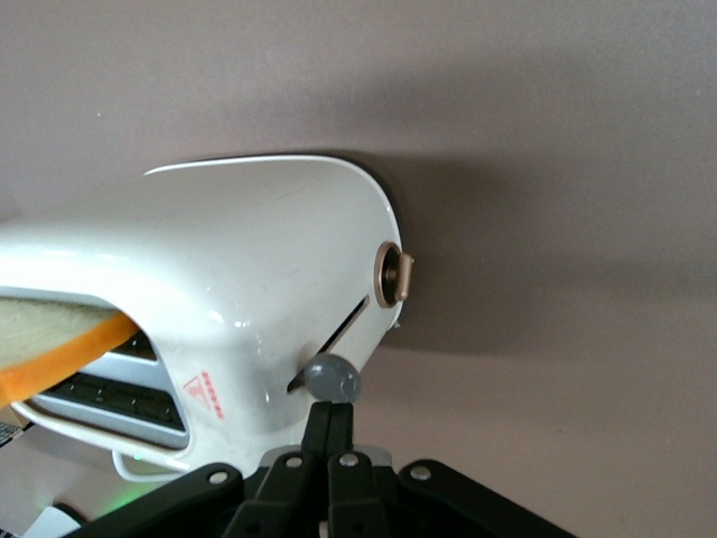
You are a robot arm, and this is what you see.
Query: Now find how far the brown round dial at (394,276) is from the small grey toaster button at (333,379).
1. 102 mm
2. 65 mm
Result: 1.
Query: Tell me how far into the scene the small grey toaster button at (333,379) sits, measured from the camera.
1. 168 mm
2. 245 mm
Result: 1.
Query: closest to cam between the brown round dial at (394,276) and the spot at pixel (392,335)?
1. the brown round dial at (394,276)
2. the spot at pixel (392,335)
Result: 1.
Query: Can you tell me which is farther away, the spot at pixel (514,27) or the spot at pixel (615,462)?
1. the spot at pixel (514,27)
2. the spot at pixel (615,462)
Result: 2.
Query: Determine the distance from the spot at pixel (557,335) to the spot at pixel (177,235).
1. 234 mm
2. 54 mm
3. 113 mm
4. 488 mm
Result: 1.
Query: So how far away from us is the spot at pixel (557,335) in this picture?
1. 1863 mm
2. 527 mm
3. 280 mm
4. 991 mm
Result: 3.
